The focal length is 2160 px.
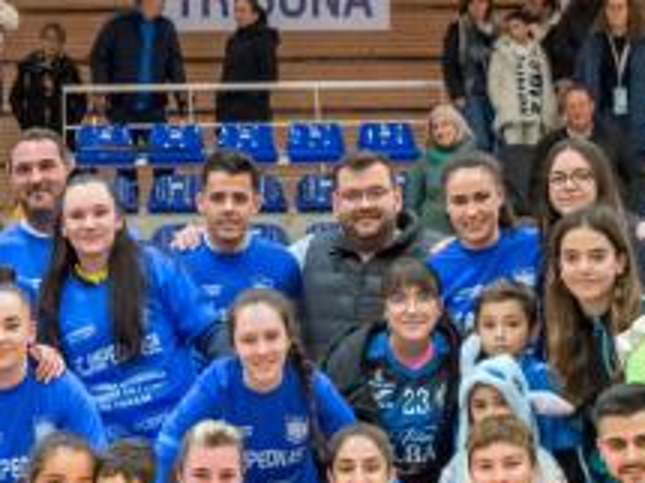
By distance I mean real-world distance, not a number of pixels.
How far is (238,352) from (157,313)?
57cm

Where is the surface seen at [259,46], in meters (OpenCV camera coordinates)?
(-0.50, -1.52, 16.87)

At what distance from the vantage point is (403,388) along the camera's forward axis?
6080mm

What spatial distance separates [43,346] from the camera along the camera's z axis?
5.82 m

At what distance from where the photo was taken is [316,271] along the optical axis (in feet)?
21.7

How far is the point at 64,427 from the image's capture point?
5698 millimetres

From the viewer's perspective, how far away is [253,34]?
1684cm

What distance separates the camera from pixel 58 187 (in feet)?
22.1

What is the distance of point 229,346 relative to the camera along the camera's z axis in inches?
242

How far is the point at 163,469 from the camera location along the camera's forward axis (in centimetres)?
579

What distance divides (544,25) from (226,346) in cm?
960

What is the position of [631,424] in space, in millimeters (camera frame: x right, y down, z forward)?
(727, 433, 5158)

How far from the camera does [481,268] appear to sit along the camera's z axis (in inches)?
255

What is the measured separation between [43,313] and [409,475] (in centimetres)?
115

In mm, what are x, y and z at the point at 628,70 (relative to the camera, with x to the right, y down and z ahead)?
(1961, -1100, 14080)
